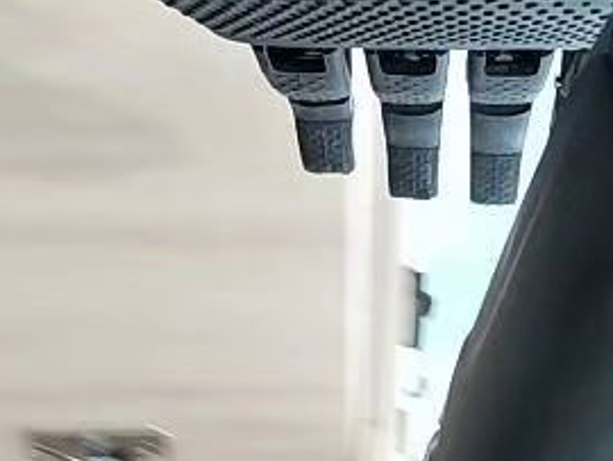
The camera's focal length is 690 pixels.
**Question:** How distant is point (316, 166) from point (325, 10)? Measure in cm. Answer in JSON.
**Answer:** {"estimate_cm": 9.8}

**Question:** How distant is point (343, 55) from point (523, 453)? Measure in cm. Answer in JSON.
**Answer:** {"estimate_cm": 9.6}

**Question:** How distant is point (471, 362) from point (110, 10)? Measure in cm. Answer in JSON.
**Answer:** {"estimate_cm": 14.9}

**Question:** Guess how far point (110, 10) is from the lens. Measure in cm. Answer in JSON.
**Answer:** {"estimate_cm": 18.5}

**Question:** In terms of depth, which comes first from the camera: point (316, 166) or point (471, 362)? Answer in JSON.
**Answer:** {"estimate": "point (471, 362)"}

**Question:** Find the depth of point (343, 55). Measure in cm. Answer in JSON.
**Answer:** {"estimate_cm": 13.9}

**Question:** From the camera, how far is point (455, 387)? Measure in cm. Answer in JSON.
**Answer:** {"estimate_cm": 7.4}

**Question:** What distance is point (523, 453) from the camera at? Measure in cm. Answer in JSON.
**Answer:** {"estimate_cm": 6.2}

